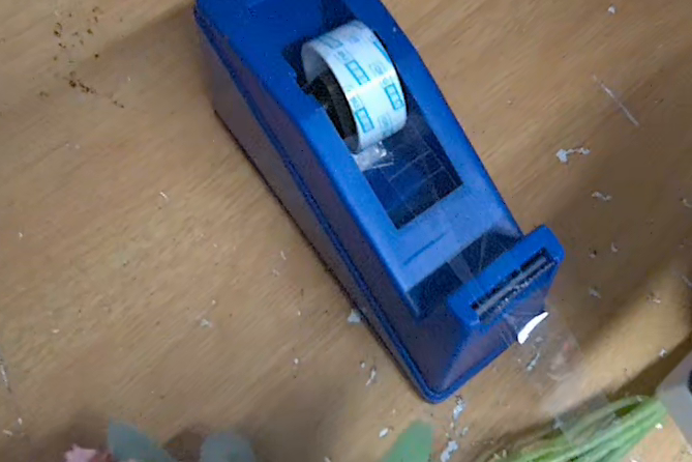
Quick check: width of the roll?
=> 2.6cm
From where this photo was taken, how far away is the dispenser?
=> 23.8cm
